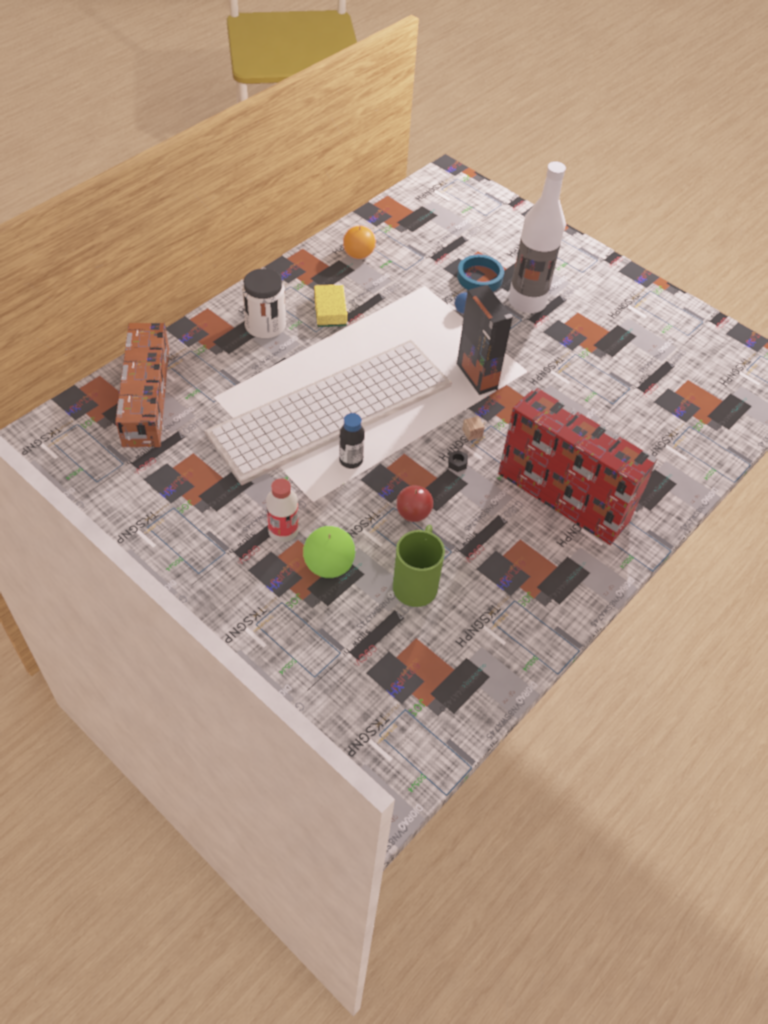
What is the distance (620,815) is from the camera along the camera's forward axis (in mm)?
2282

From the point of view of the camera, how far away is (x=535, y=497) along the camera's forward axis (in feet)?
5.394

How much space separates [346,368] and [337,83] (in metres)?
0.642

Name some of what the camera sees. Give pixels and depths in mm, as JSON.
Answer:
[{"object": "jar", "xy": [264, 303], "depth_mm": 1762}]

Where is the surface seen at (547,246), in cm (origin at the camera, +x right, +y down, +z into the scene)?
(29.9, -48.5, 178.7)

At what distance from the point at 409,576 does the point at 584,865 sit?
44.09 inches

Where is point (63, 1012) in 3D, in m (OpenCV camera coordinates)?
(-0.650, 1.015, 1.984)

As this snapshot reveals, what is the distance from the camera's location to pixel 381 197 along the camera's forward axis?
6.920 feet

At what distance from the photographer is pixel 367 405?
1.728m

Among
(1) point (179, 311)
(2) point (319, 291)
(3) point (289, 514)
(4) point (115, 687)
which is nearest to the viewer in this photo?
(3) point (289, 514)

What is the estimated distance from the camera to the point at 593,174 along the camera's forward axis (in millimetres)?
3765

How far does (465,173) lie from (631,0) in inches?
121.51

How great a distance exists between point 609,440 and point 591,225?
7.586 feet

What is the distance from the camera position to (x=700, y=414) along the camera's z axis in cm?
177.9

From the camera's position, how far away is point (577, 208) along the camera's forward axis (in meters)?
3.634

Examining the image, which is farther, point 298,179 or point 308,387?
point 298,179

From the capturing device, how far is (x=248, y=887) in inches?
77.50

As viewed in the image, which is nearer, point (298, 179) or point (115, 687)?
point (115, 687)
